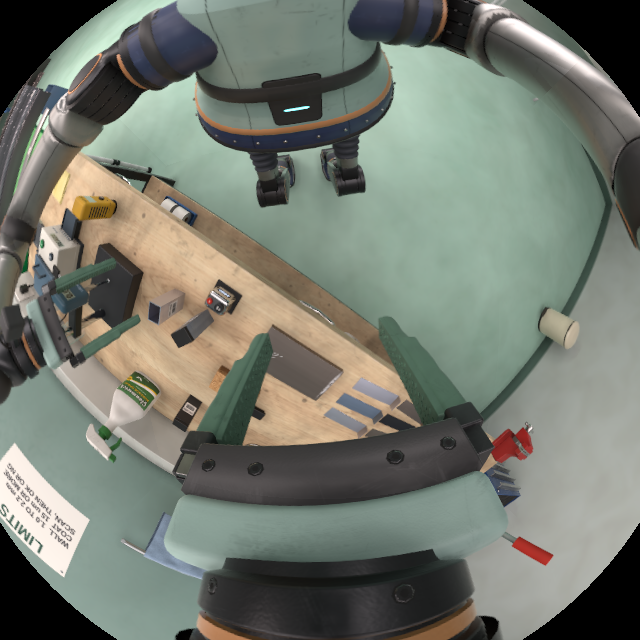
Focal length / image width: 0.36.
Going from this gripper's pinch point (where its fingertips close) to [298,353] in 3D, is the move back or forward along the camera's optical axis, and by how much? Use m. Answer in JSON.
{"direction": "forward", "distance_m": 0.288}

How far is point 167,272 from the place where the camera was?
15.88 inches

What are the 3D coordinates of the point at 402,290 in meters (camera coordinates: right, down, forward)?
(0.491, -0.176, 1.291)

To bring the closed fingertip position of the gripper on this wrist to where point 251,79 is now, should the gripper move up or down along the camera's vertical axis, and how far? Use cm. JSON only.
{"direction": "up", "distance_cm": 29.1}

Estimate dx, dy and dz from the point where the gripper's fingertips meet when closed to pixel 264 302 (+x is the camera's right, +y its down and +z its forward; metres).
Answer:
(-0.110, -0.045, 0.263)

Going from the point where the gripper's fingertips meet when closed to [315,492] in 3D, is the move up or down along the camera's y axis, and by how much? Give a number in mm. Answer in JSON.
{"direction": "down", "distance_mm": 29}

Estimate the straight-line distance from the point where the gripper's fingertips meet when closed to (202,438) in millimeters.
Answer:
114

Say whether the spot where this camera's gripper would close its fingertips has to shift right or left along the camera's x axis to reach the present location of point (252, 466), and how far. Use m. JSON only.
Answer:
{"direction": "left", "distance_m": 0.021}

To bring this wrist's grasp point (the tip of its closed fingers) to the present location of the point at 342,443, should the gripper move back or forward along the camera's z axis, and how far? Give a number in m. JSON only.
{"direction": "back", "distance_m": 0.111}

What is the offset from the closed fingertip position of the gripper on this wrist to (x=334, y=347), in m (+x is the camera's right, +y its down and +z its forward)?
(0.027, 0.045, 0.299)

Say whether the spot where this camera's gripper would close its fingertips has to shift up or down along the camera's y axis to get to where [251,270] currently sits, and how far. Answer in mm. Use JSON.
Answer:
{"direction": "up", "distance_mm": 109}

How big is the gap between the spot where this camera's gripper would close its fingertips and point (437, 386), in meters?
0.098

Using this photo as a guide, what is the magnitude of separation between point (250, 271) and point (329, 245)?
0.860 m

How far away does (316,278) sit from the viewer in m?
1.267

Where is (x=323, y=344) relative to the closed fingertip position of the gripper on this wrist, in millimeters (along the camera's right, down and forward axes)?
(4, 39, 297)

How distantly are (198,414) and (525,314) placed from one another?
2222 millimetres

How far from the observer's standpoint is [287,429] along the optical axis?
0.560 metres

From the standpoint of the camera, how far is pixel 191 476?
47 mm

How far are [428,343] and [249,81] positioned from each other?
157.6cm

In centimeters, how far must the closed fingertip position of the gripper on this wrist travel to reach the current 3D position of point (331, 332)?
28.8
